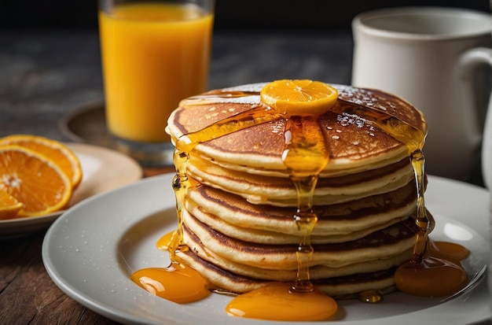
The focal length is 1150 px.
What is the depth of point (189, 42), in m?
0.758
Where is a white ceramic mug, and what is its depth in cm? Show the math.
Location: (432, 76)
Opposite edges: (393, 9), (490, 175)
Span in the image = √((490 − 393)² + (175 − 9)²) = 192 px
Actual span ≈ 11.5 cm
Depth = focal length × actual span ÷ span in the image = 1150 × 11.5 ÷ 192 = 68.9 cm
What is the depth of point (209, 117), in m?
0.544
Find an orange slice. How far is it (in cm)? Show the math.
Location: (299, 97)
Opposite edges: (260, 95), (337, 97)
Span in the image = √((337 − 260)² + (97 − 95)²) = 77 px
Actual span ≈ 3.6 cm
Depth = focal length × actual span ÷ span in the image = 1150 × 3.6 ÷ 77 = 53.8 cm
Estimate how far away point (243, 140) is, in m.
0.518
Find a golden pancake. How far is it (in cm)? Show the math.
Location: (269, 197)
Opposite edges: (192, 185), (416, 204)
Span in the image = √((416 − 192)² + (204 − 185)²) = 225 px
Actual span ≈ 10.2 cm
Depth = focal length × actual span ÷ span in the image = 1150 × 10.2 ÷ 225 = 52.1 cm
